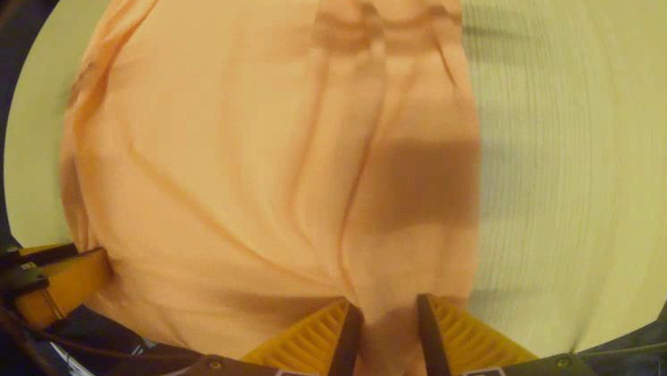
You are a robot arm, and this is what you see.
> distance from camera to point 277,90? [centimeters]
12.7cm.
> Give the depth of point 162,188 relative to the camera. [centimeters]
14.1cm.
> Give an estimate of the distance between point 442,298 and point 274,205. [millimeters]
94mm.
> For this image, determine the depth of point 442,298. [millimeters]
122mm.
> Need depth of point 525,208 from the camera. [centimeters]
11.2cm.
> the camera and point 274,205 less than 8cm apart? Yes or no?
No.
